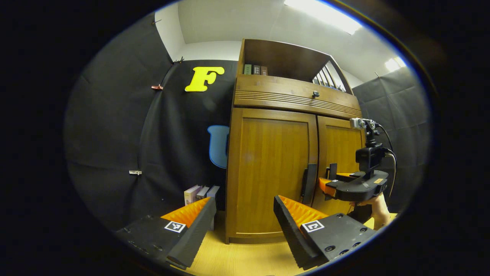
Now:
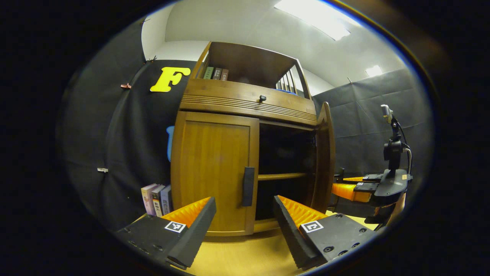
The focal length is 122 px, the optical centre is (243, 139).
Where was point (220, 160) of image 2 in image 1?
[281, 158]
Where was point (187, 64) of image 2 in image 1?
[218, 64]
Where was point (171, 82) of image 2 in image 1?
[206, 81]
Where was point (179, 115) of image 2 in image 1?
[234, 111]
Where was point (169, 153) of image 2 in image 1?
[212, 153]
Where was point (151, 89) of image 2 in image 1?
[185, 89]
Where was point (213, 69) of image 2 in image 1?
[251, 66]
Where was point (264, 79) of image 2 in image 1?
[302, 75]
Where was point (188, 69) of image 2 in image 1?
[222, 68]
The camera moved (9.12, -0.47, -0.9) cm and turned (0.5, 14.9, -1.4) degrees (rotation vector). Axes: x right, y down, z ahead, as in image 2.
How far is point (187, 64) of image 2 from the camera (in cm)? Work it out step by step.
Same point in image 1: (218, 64)
Lens distortion: too large to triangulate
Depth ≈ 85.7 cm
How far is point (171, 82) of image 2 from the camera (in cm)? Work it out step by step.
Same point in image 1: (206, 81)
Lens distortion: too large to triangulate
Depth ≈ 77.7 cm
